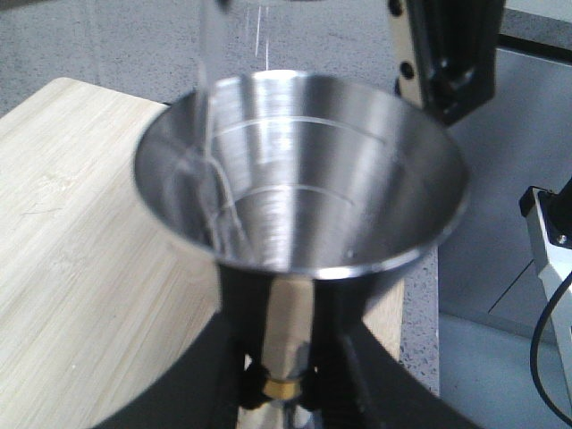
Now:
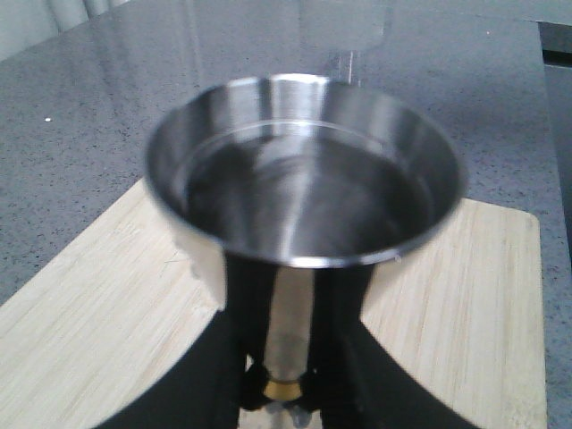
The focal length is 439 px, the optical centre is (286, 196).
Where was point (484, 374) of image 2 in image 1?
hidden
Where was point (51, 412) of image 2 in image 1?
out of view
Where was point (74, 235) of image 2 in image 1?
out of view
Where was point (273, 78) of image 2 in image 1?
moved
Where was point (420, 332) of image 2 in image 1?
hidden
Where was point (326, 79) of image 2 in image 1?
moved
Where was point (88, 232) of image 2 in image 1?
out of view
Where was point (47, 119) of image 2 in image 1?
out of view
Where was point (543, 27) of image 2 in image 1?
out of view
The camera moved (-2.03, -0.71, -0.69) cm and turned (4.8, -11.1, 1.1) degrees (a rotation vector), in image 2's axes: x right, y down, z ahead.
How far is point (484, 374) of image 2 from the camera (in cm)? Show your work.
Match in image 1: hidden, so can't triangulate
Estimated depth ≈ 21.6 cm
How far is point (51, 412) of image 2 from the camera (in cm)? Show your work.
Match in image 1: out of view, so can't triangulate
Estimated depth ≈ 20.4 cm
